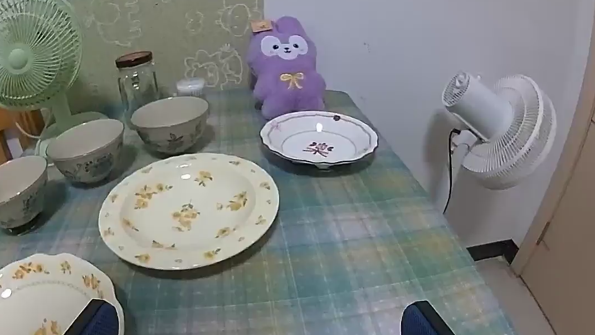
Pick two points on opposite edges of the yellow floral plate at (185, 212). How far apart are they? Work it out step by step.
Actual size ≈ 20.3 cm
Edge pixels: (99, 229), (278, 193)
Size in the image = sqrt((278 - 99)^2 + (229 - 193)^2) = 183 px
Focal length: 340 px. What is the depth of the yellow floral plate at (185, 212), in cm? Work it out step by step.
Depth = focal length * actual size / size in the image = 340 * 20.3 / 183 = 37.7 cm
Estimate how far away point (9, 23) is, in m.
0.376
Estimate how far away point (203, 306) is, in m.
0.305
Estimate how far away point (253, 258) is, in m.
0.353
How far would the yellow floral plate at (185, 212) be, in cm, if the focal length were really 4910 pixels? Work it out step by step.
Depth = focal length * actual size / size in the image = 4910 * 20.3 / 183 = 544.7 cm
